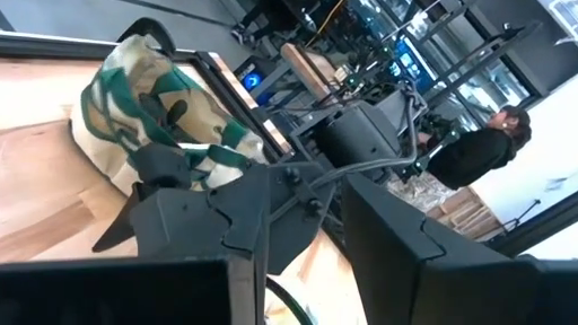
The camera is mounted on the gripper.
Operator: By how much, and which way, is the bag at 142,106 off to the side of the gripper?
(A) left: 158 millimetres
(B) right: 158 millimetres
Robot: (A) left: 158 millimetres
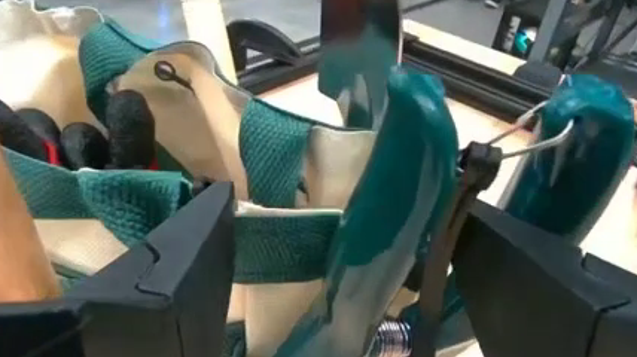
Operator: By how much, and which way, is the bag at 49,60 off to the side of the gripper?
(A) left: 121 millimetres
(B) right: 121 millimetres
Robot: (A) left: 121 millimetres
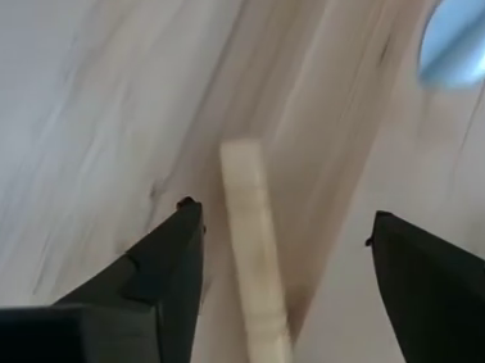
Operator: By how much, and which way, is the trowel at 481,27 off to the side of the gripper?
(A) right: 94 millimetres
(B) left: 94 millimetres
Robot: (A) right: 94 millimetres
